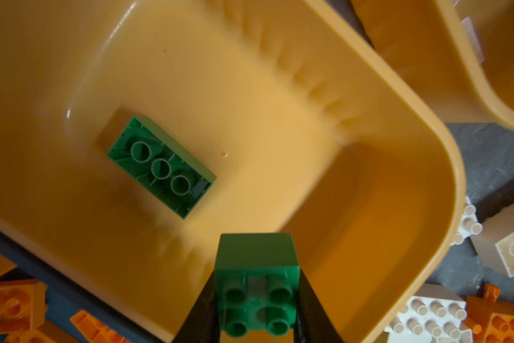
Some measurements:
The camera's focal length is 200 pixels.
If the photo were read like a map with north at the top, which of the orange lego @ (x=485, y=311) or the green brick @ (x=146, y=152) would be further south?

The orange lego.

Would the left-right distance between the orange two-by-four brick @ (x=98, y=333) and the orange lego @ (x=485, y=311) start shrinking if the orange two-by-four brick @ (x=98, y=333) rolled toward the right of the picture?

Yes.

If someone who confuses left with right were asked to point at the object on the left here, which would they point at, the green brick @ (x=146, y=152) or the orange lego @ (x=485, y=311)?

The orange lego.

